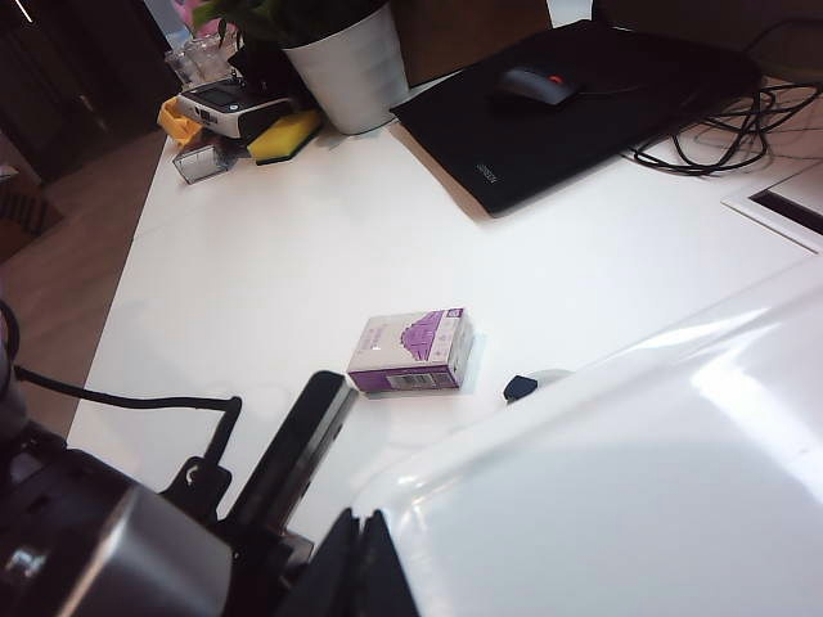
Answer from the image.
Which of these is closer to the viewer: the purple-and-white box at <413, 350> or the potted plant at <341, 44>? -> the purple-and-white box
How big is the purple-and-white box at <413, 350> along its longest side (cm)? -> It comes to about 8.0 cm.
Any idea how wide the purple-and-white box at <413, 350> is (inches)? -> The purple-and-white box at <413, 350>: about 2.1 in.
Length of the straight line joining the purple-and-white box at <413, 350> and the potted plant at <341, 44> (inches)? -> Estimated: 21.2 in.
